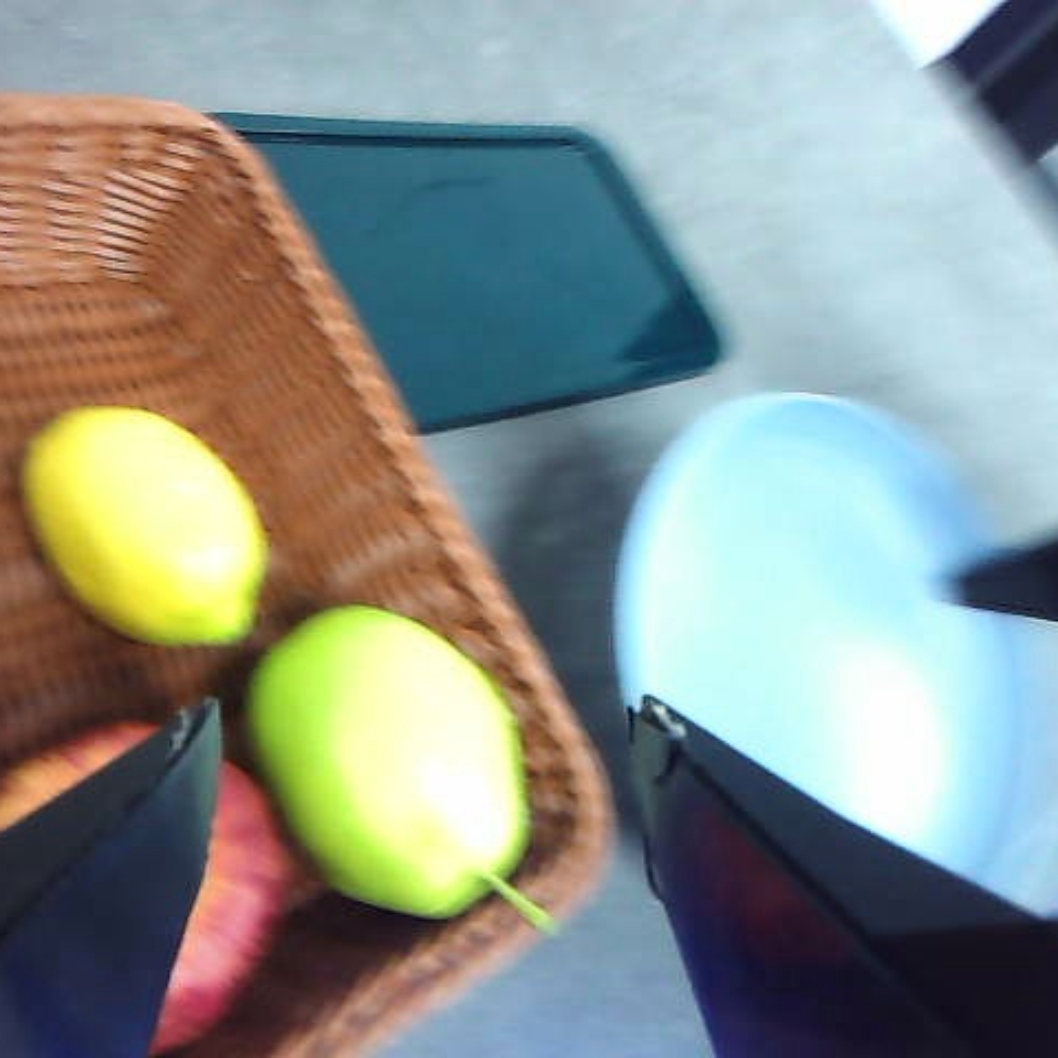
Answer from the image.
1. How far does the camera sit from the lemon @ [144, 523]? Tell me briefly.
27.7cm.
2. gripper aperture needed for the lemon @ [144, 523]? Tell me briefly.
5.8cm or so.
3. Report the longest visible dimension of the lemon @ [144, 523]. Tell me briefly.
8.3cm or so.
